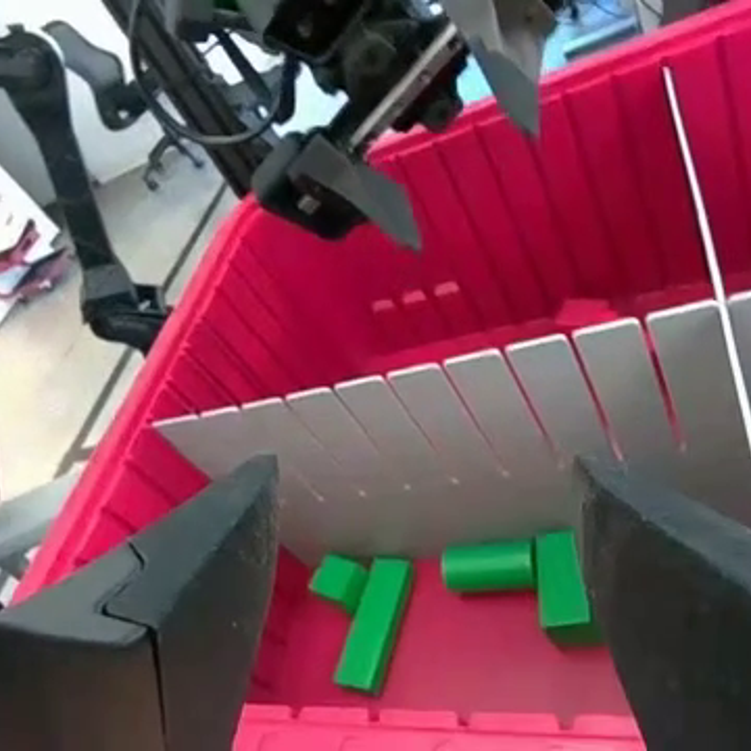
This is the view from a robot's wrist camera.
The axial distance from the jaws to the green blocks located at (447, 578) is 25.4 cm.
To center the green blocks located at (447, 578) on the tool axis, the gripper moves 3.3 cm right and 21.1 cm down.
